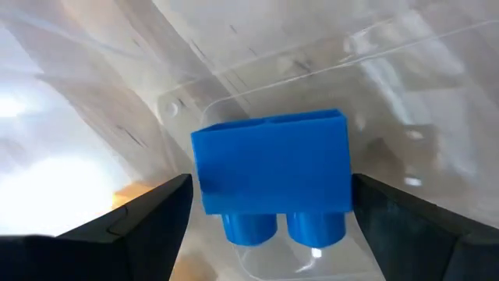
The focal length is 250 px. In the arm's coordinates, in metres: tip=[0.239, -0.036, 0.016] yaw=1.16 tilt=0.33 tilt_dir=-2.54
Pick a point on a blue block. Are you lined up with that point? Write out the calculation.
Blue block: pixel (270, 172)
Going straight down, the gripper lands at: (274, 186)
Offset right in the image ~ 0.001 m
Offset up in the image ~ 0.010 m
Image right, in the arm's axes = (cos(yaw), sin(yaw)) = (cos(1.16), sin(1.16)) = (0.399, 0.917)
Image up, in the arm's axes = (-sin(yaw), cos(yaw)) = (-0.917, 0.399)
Move = offset right * image right + offset up * image up = 0.001 * (0.399, 0.917) + 0.010 * (-0.917, 0.399) = (-0.009, 0.005) m
Target = tip + move = (0.239, -0.036) + (-0.009, 0.005) = (0.230, -0.031) m
Length of the move = sqrt((-0.009)**2 + 0.005**2) = 0.010 m
Lined up (within 0.02 m)? 0.010 < 0.02, so yes
